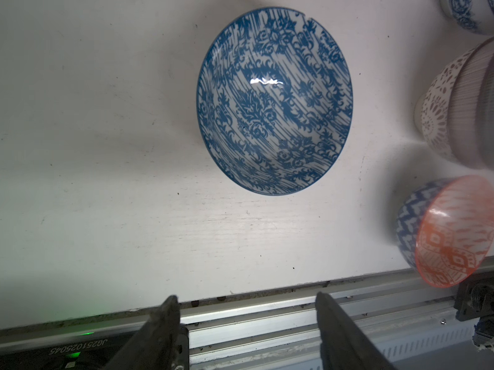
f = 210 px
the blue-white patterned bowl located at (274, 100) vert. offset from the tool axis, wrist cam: Up 2.6 inches
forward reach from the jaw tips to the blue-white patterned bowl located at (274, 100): 5.6 inches
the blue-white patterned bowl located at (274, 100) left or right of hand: Right
